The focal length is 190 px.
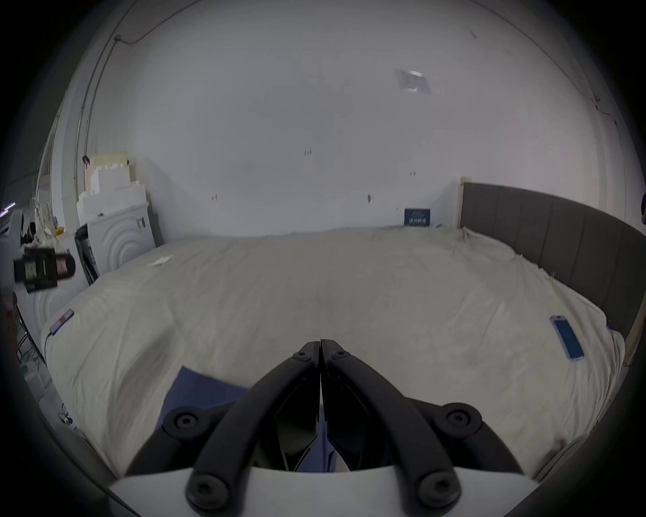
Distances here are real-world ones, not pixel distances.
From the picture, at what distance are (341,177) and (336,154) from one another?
13.2 centimetres

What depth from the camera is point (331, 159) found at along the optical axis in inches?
38.51

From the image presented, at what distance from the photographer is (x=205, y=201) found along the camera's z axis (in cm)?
109.3

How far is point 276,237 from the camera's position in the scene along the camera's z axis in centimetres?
100.6

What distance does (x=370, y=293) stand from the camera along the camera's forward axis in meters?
0.454

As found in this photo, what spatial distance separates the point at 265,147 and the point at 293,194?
13.18 inches

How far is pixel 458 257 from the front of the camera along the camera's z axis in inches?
22.94

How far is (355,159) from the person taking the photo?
3.183 feet

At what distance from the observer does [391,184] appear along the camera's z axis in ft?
3.313

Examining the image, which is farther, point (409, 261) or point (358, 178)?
point (358, 178)

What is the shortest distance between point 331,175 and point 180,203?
1090 millimetres

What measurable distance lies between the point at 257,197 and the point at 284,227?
0.821ft

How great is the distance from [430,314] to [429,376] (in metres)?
0.158

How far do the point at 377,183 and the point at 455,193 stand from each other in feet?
1.736

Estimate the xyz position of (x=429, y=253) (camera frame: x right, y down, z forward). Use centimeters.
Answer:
(39.7, -2.0, 64.4)

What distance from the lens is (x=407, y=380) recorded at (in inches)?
9.15

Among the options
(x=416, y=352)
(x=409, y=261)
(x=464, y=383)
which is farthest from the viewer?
(x=409, y=261)

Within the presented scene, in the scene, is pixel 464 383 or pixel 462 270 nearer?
pixel 464 383

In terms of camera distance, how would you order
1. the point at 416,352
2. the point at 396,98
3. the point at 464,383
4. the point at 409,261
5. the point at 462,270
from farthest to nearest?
the point at 396,98
the point at 409,261
the point at 462,270
the point at 416,352
the point at 464,383

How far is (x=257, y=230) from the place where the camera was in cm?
115.2

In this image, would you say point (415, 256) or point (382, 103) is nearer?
point (415, 256)

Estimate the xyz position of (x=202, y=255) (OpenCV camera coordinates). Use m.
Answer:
(-0.562, -0.016, 0.776)

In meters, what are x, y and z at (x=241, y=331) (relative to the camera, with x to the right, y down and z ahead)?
(-0.165, 0.146, 0.347)
